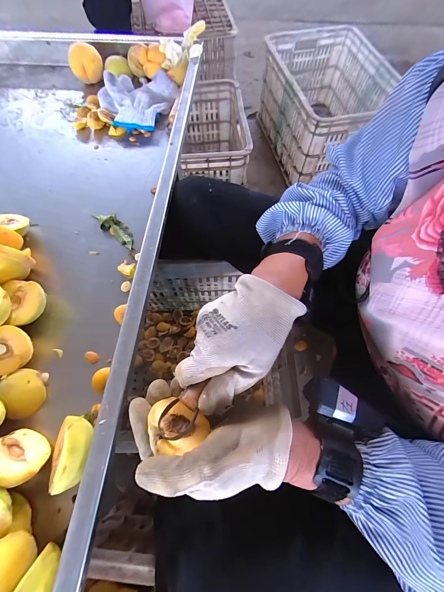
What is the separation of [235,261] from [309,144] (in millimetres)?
625

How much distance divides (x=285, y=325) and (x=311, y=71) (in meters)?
1.396

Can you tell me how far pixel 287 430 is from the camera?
0.210 meters

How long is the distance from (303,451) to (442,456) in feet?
0.421

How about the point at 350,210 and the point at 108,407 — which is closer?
the point at 108,407

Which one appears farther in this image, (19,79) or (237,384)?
(19,79)

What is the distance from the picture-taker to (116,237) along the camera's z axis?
0.417m

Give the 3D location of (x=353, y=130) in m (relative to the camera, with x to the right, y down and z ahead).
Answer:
(0.413, -0.520, 0.800)

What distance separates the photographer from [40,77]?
0.641m

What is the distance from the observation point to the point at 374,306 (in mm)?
271

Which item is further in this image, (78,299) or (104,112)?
(104,112)

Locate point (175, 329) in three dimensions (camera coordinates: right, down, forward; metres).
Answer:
(-0.136, 0.097, 0.745)

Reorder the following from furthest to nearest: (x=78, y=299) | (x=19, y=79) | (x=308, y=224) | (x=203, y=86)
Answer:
1. (x=203, y=86)
2. (x=19, y=79)
3. (x=78, y=299)
4. (x=308, y=224)

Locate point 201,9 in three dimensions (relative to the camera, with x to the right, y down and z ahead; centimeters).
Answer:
(-9.1, -128.3, 114.3)

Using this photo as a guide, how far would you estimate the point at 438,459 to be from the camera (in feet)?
0.740

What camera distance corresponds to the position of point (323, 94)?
47.82 inches

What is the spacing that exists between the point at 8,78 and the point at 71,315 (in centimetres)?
70.1

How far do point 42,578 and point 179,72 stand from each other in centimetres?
80.9

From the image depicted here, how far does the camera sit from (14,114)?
567 millimetres

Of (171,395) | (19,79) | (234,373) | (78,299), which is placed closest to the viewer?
(234,373)

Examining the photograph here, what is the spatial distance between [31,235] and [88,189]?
0.415 ft

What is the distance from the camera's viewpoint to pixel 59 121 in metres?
0.557

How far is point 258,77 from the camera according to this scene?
4.619ft
